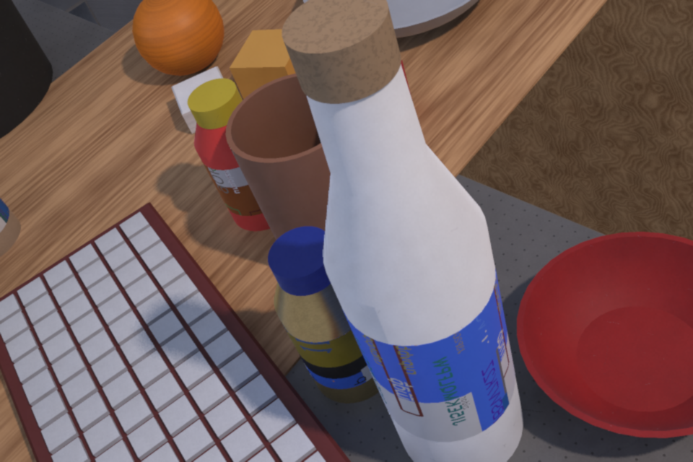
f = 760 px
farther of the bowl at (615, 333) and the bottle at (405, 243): the bowl
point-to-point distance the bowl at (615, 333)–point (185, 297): 0.239 metres
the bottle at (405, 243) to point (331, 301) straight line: 0.107 metres
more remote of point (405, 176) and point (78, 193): point (78, 193)
